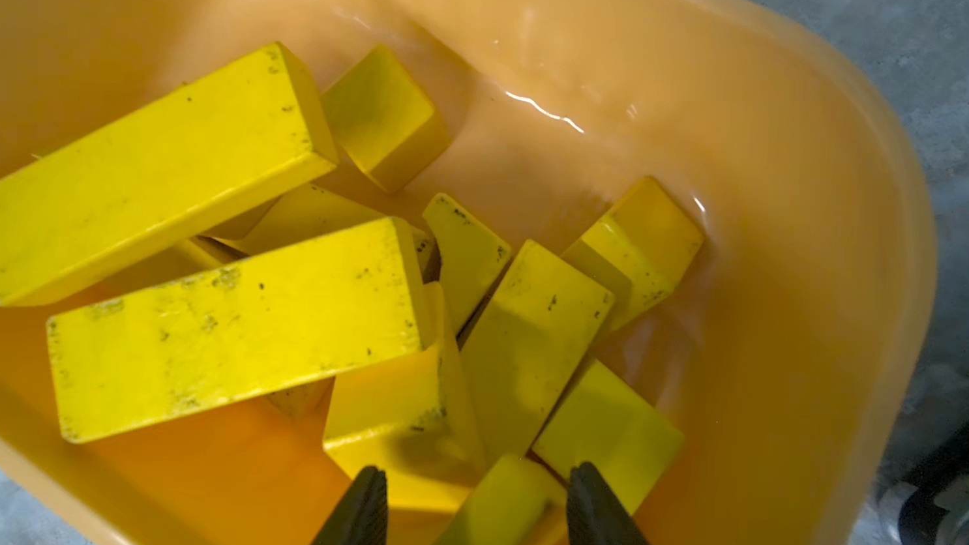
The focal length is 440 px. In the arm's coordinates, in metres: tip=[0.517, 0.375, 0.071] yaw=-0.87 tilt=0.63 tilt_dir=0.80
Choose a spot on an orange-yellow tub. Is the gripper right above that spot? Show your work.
Orange-yellow tub: pixel (66, 20)
Going straight down, the gripper lands at: (470, 462)
Gap right in the image ~ -0.140 m
Gap up in the image ~ 0.127 m
Image right, in the arm's axes = (cos(yaw), sin(yaw)) = (cos(-0.87), sin(-0.87)) = (0.645, -0.764)
Image up, in the arm's axes = (-sin(yaw), cos(yaw)) = (0.764, 0.645)
Move = gap right * image right + gap up * image up = -0.140 * (0.645, -0.764) + 0.127 * (0.764, 0.645) = (0.007, 0.189) m
Goal = tip + move = (0.517, 0.375) + (0.007, 0.189) = (0.524, 0.564) m
Distance to move = sqrt(0.007**2 + 0.189**2) = 0.189 m
Lined up (within 0.02 m)? 0.189 >= 0.02, so no
